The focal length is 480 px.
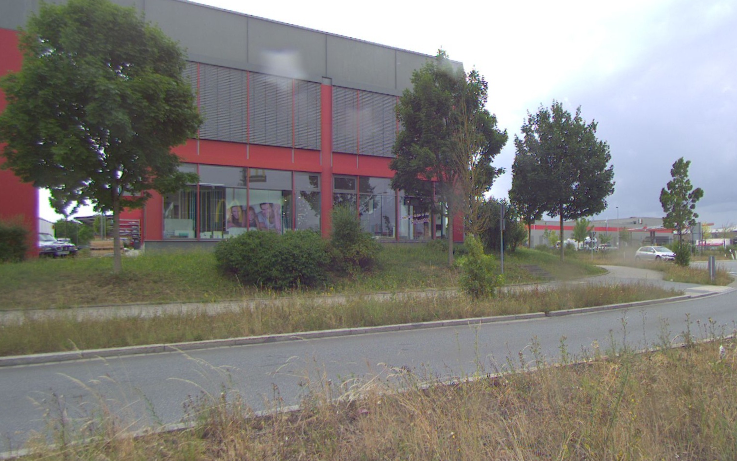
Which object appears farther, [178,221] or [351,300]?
[178,221]

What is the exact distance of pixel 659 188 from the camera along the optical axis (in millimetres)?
26085

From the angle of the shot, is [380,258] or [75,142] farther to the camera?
[380,258]

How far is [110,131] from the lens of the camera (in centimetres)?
1324

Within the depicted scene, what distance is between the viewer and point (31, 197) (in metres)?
20.2

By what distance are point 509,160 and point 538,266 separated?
259 inches

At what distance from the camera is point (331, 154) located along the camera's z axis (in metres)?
25.7

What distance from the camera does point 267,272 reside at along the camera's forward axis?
51.5 feet

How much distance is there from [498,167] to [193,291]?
43.4ft

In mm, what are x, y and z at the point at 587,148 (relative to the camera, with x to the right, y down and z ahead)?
(10880, -3927, 23059)

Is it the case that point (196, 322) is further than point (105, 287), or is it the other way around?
point (105, 287)

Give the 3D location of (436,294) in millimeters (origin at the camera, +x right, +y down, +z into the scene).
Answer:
(1560, 1403, 10770)

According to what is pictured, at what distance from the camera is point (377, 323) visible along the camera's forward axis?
31.4 feet

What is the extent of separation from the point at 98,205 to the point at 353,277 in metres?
8.30

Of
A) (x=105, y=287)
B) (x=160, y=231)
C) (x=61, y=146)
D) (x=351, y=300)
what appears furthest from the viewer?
(x=160, y=231)

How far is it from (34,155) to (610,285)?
643 inches

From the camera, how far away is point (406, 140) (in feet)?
70.0

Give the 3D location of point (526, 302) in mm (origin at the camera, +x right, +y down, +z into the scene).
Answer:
(4040, 1762, 11910)

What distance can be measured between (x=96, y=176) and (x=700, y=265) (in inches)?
961

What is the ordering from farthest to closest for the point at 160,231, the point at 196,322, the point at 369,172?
the point at 369,172
the point at 160,231
the point at 196,322

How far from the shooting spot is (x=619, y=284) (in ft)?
53.1

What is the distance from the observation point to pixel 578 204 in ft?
76.2

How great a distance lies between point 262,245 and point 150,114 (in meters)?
4.78
